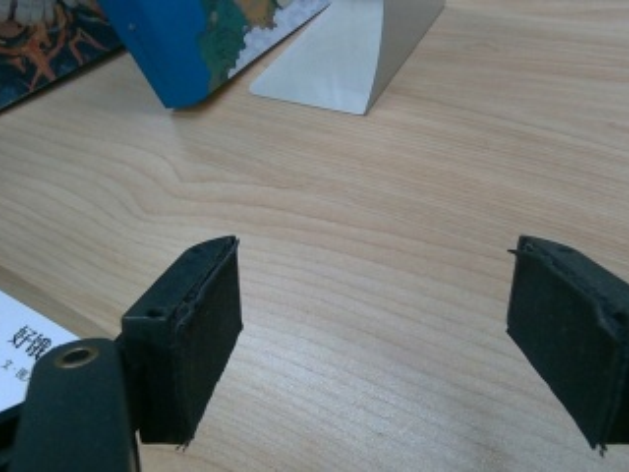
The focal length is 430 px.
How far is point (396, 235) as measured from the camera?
18.1 cm

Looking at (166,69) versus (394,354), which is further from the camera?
(166,69)

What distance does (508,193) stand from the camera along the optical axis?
184mm

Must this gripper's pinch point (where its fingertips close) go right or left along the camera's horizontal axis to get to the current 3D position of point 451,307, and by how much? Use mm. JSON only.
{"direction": "right", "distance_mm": 35}

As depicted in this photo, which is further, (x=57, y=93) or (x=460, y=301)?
(x=57, y=93)

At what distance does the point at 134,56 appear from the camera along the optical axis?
24.5cm

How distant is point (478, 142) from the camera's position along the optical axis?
20.7cm

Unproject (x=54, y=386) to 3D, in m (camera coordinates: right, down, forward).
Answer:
(-0.034, 0.020, 0.058)

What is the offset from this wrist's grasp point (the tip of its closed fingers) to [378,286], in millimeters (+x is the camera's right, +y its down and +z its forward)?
(10, 13, 56)

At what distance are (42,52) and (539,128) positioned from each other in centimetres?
32.8

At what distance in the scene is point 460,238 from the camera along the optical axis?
174 millimetres

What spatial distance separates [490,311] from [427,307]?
23 millimetres

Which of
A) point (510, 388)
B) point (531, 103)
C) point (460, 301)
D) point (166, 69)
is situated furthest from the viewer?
point (166, 69)

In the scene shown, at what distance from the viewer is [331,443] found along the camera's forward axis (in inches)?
5.35

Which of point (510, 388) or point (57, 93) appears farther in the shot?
point (57, 93)

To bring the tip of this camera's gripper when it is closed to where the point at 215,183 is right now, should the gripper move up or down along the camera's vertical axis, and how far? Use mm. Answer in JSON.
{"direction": "up", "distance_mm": 33}

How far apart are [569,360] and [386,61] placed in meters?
0.20

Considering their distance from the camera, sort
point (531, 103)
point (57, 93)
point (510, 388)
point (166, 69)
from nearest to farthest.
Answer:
point (510, 388) < point (531, 103) < point (166, 69) < point (57, 93)

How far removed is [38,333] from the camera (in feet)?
0.55

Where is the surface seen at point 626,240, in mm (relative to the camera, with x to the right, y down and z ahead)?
(122, 2, 159)

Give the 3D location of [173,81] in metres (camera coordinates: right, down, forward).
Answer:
(-0.082, -0.091, 0.255)

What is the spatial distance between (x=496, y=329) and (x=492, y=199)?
6.2 cm

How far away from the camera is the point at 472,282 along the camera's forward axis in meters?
0.16

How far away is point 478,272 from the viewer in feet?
0.54

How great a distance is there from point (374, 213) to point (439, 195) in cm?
3.1

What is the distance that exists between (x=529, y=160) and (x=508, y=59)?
0.283 feet

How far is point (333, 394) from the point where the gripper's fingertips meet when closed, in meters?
0.06
